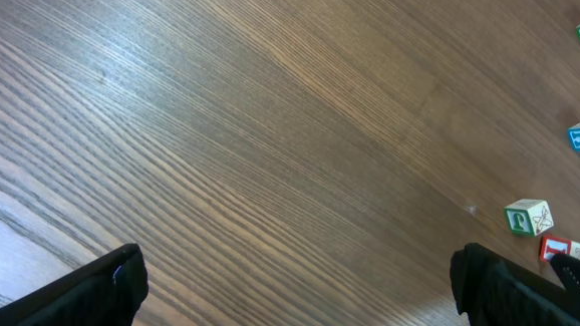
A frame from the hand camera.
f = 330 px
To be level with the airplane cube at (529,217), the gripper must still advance 20.5 centimetres.
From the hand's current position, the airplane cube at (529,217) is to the right.
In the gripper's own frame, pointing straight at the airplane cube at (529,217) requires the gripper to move down.
